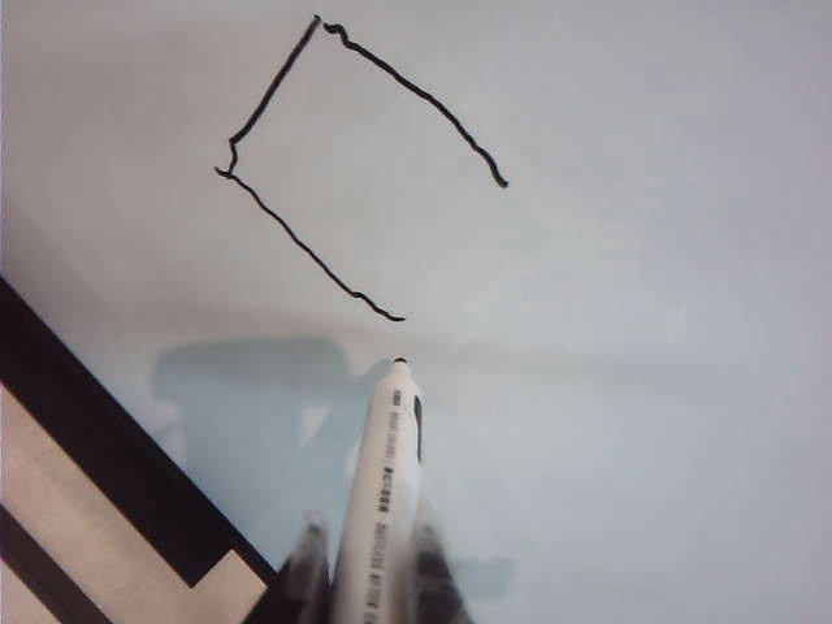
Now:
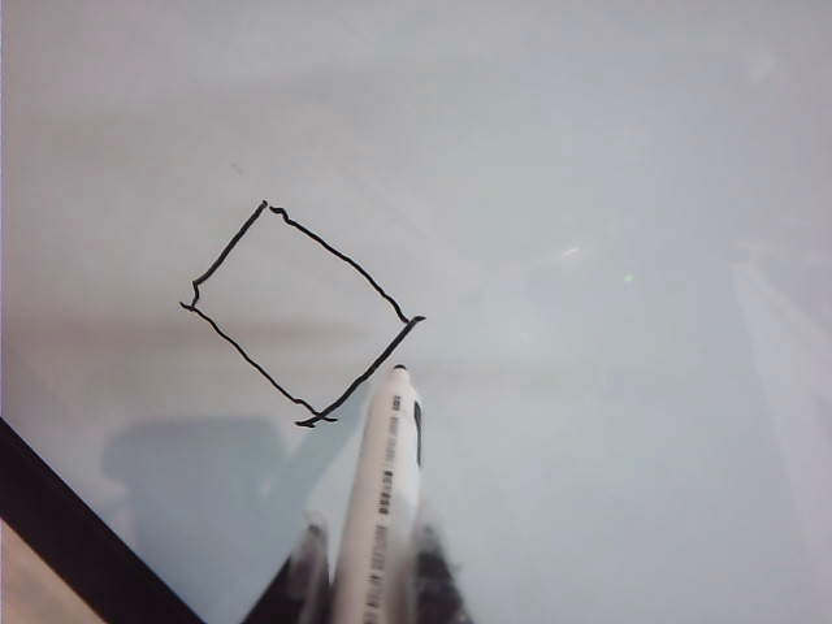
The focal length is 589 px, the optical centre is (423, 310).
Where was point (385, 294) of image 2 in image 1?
[477, 145]
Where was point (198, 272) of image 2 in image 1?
[235, 126]
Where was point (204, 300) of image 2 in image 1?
[243, 164]
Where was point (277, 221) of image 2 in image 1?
[333, 45]
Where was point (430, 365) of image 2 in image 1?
[534, 247]
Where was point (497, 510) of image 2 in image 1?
[609, 441]
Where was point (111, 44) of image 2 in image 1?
out of view
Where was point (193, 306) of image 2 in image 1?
[230, 172]
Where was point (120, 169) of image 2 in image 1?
out of view
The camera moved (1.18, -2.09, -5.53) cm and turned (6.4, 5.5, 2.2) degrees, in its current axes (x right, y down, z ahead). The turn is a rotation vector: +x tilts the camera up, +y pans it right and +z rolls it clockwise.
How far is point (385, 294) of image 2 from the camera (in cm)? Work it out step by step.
In image 1: (477, 145)
Lens distortion: small
Corrected for the turn = (477, 145) rotated by (-6.4, -5.5, -2.2) degrees = (415, 214)
Disparity in y = 214 - 294 = -80 px
Pixels from centre = 214 - 310 = -96 px
Depth = (focal length * move down - pixels from centre * move ahead) / disparity = (589 * (-2.09) - (-96) * (-5.53)) / (-80) = (-1231.01 - 530.88) / (-80) = -1761.89 / (-80) = 22.0 cm
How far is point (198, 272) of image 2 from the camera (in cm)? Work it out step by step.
In image 1: (235, 126)
Lens distortion: small
Corrected for the turn = (235, 126) rotated by (-6.4, -5.5, -2.2) degrees = (171, 199)
Disparity in y = 199 - 272 = -73 px
Pixels from centre = 199 - 310 = -111 px
Depth = (focal length * move down - pixels from centre * move ahead) / disparity = (589 * (-2.09) - (-111) * (-5.53)) / (-73) = (-1231.01 - 613.83) / (-73) = -1844.84 / (-73) = 25.3 cm
